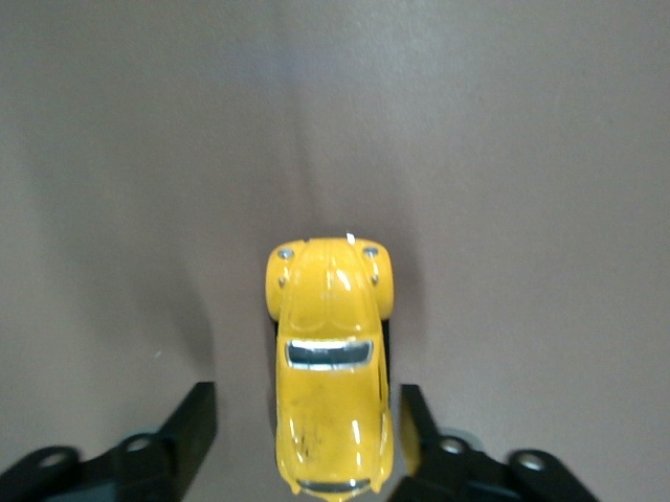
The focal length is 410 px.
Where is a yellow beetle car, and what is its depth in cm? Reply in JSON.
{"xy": [329, 287], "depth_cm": 14.1}
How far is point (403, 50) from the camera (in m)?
0.158
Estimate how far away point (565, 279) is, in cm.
16.6
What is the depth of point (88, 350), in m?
0.171
